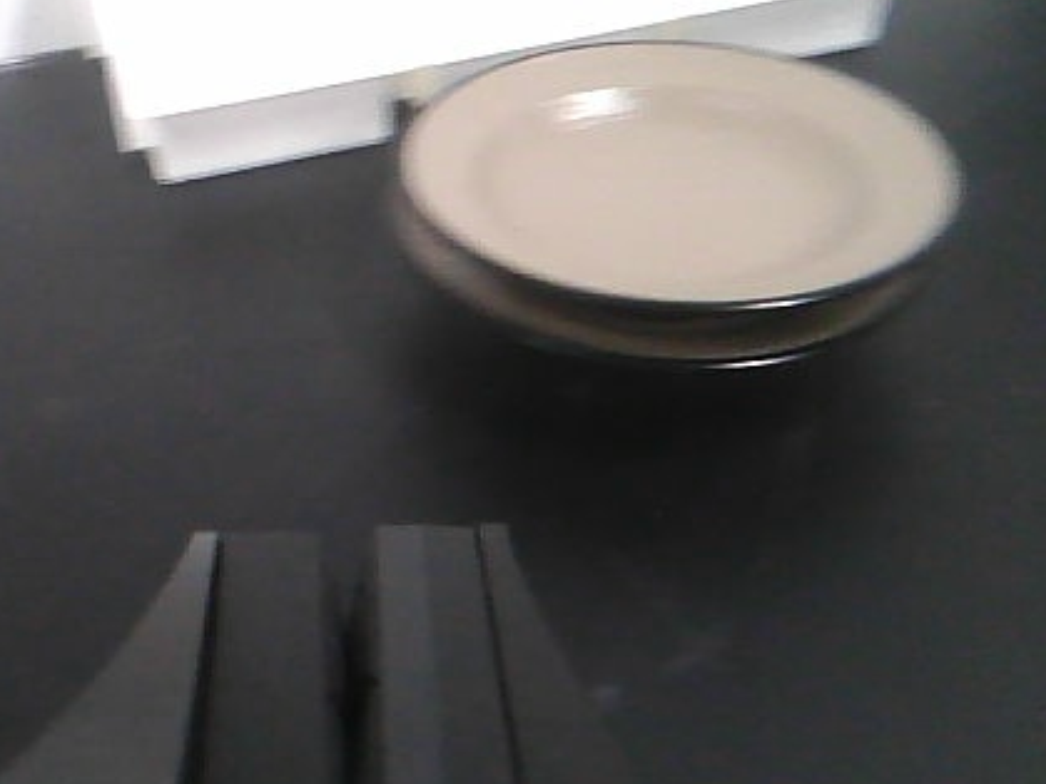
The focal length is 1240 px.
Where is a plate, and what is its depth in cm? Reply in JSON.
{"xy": [641, 172], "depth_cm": 55.7}
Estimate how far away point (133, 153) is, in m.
0.704
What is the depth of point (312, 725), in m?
0.092
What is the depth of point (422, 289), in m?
0.575
